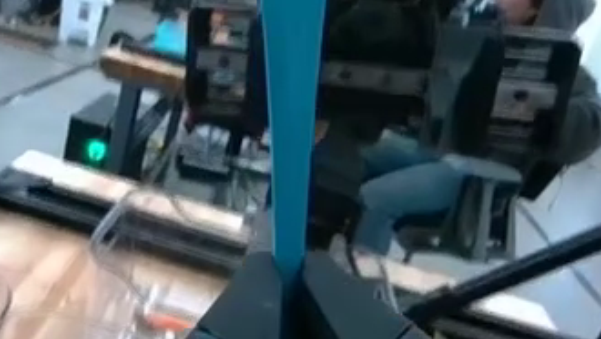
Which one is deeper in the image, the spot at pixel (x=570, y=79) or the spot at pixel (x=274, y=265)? spot at pixel (x=570, y=79)
